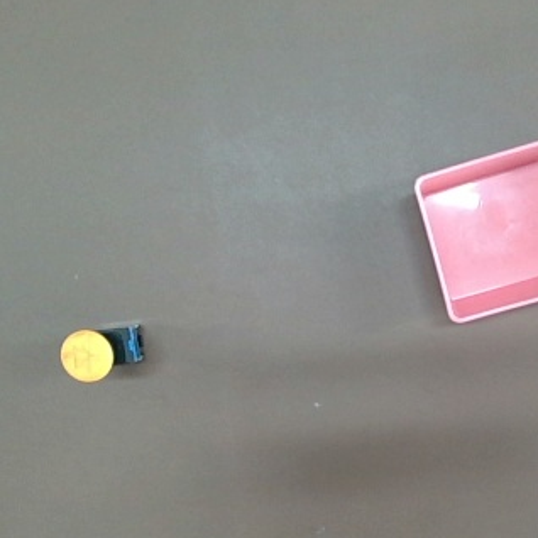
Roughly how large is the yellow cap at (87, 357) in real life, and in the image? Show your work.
True span ≈ 3.8 cm
Endpoints: (87, 330), (87, 381)
Span in the image = 381 - 330 = 51 px
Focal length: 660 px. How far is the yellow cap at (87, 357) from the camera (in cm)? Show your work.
Distance = focal length * true span / span in the image = 660 * 3.8 / 51 = 49.2 cm
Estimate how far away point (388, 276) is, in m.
0.55
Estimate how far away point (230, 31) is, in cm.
51.4
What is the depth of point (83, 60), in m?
0.52
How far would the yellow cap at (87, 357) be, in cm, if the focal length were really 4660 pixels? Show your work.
Distance = focal length * true span / span in the image = 4660 * 3.8 / 51 = 347.2 cm
